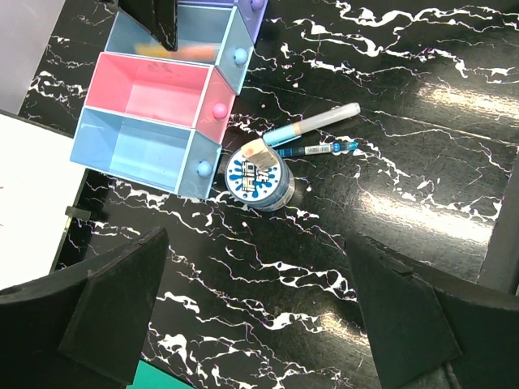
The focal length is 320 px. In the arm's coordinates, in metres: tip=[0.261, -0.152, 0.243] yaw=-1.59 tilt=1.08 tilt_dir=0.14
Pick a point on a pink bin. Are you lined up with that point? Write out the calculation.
Pink bin: pixel (179, 93)
Spot straight below the gripper: (311, 250)
Error right in the image ≈ -0.179 m
Error up in the image ≈ 0.216 m
Image right, in the arm's axes = (cos(yaw), sin(yaw)) = (cos(-1.59), sin(-1.59)) = (-0.019, -1.000)
Image up, in the arm's axes = (-sin(yaw), cos(yaw)) = (1.000, -0.019)
Move = error right × image right + error up × image up = -0.179 × (-0.019, -1.000) + 0.216 × (1.000, -0.019) = (0.219, 0.175) m
New position = tip + move = (0.261, -0.152) + (0.219, 0.175) = (0.480, 0.023) m
Distance to move = √(0.219² + 0.175²) = 0.280 m
Lined up (within 0.02 m)? 0.280 ≥ 0.02, so no
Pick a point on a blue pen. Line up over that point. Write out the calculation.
Blue pen: pixel (332, 147)
Spot straight below the gripper: (311, 250)
Error right in the image ≈ 0.028 m
Error up in the image ≈ 0.120 m
Image right, in the arm's axes = (cos(yaw), sin(yaw)) = (cos(-1.59), sin(-1.59)) = (-0.019, -1.000)
Image up, in the arm's axes = (-sin(yaw), cos(yaw)) = (1.000, -0.019)
Move = error right × image right + error up × image up = 0.028 × (-0.019, -1.000) + 0.120 × (1.000, -0.019) = (0.119, -0.030) m
New position = tip + move = (0.261, -0.152) + (0.119, -0.030) = (0.380, -0.182) m
Distance to move = √(0.119² + (-0.030)²) = 0.123 m
Lined up before moving (within 0.02 m)? 0.123 ≥ 0.02, so no
